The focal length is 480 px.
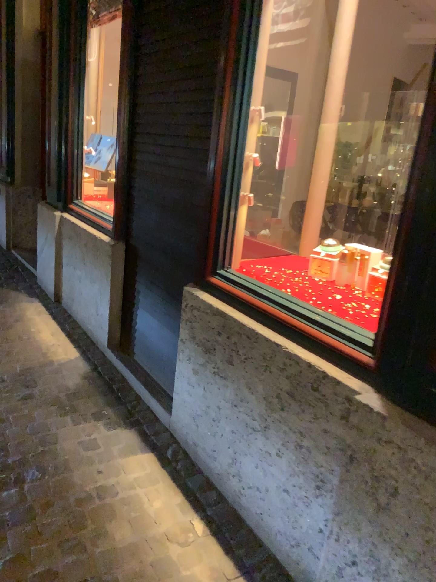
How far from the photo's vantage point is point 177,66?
2.30 metres

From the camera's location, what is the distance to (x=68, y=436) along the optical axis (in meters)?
2.23

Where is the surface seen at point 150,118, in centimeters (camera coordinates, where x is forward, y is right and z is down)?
(255, -36, -88)

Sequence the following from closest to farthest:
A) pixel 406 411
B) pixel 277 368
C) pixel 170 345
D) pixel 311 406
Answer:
pixel 406 411
pixel 311 406
pixel 277 368
pixel 170 345

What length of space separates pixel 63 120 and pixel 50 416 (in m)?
2.33

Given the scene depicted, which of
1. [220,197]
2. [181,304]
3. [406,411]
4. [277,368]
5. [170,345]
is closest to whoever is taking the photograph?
[406,411]

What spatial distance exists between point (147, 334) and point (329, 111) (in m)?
1.48

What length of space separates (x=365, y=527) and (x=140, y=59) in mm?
2390

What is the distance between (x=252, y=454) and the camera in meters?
1.80

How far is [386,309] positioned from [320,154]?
1.28 m

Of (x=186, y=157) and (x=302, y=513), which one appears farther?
(x=186, y=157)

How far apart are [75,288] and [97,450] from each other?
1558 millimetres

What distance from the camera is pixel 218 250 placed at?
6.73 ft

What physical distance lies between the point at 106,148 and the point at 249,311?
7.56ft

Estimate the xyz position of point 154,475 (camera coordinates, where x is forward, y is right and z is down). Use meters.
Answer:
(2.05, -0.27, 0.81)

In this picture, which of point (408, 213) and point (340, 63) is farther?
point (340, 63)

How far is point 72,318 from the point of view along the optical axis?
3.53 meters

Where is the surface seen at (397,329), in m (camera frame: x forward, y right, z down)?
(1.25, 0.47, 0.12)

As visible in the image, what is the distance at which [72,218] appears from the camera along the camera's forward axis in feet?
11.2

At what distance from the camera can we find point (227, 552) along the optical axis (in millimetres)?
1701

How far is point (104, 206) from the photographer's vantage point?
357 centimetres

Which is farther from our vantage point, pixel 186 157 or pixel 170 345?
pixel 170 345

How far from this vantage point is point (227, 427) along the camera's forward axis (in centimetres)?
193
